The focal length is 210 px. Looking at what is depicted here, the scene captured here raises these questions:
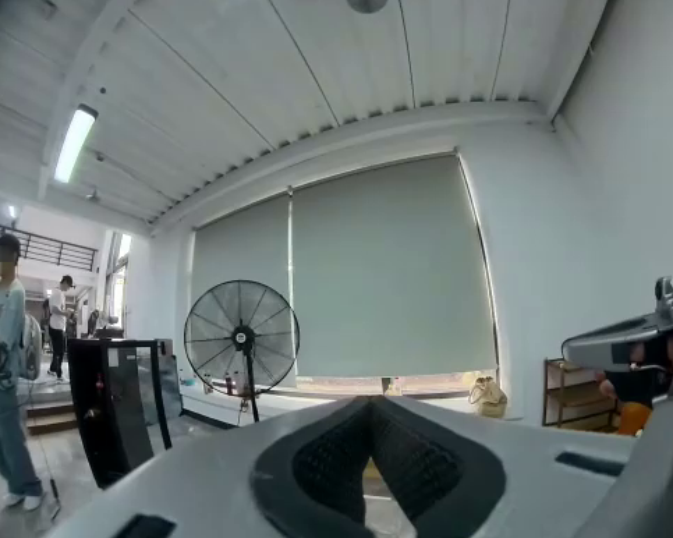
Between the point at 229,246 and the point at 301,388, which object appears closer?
the point at 301,388

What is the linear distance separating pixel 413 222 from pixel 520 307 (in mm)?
1069

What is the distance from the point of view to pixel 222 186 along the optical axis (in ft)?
7.79

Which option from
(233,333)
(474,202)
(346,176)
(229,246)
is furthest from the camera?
(229,246)

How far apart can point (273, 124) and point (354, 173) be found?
0.90 m

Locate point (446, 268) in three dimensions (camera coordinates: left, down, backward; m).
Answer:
(-0.862, -0.019, -1.530)

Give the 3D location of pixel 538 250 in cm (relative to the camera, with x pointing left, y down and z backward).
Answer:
(-143.7, -17.7, -113.1)

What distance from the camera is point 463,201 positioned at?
158.7cm

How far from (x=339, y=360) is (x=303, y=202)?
5.226 ft

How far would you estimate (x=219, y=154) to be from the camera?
2.06m

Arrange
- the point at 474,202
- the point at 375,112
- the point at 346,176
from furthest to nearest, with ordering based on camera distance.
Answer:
1. the point at 346,176
2. the point at 375,112
3. the point at 474,202

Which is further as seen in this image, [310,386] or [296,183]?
[296,183]

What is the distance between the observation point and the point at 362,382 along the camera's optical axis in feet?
5.43

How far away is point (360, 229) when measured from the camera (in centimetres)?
188.3

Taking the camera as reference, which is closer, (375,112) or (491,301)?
(491,301)

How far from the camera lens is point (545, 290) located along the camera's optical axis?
1056 mm

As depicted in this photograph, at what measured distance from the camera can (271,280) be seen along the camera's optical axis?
2137 millimetres

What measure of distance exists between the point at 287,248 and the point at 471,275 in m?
1.70

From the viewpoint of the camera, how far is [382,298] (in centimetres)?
167.2

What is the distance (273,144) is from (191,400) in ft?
10.11

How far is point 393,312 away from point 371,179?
127.3 cm

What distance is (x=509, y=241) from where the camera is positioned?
4.039 feet

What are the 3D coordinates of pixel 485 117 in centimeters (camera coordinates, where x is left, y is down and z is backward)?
(-125.5, -139.0, -140.7)
